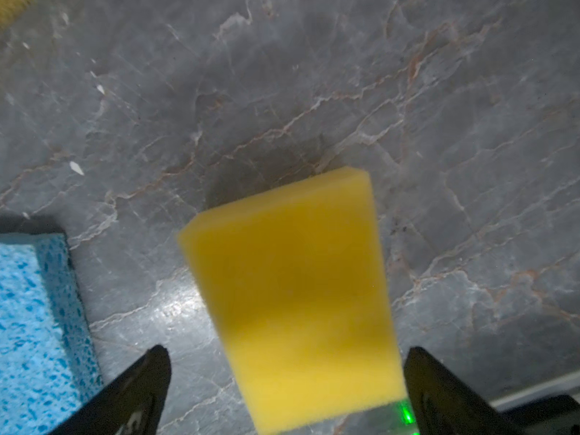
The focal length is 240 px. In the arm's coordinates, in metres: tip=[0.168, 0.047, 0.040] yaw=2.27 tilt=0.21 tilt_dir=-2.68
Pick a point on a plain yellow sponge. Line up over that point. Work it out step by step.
Plain yellow sponge: at (296, 282)
Spot straight below the gripper: (293, 352)
Error right in the image ≈ 0.001 m
Error up in the image ≈ 0.029 m
Image right, in the arm's axes = (cos(yaw), sin(yaw)) = (cos(2.27), sin(2.27)) = (-0.644, 0.765)
Image up, in the arm's axes = (-sin(yaw), cos(yaw)) = (-0.765, -0.644)
Move = error right · image right + error up · image up = 0.001 · (-0.644, 0.765) + 0.029 · (-0.765, -0.644) = (-0.023, -0.018) m
Target = tip + move = (0.168, 0.047) + (-0.023, -0.018) = (0.145, 0.029) m
Distance to move = √((-0.023)² + (-0.018)²) = 0.029 m
Lined up to begin with (within 0.02 m)? 0.029 ≥ 0.02, so no
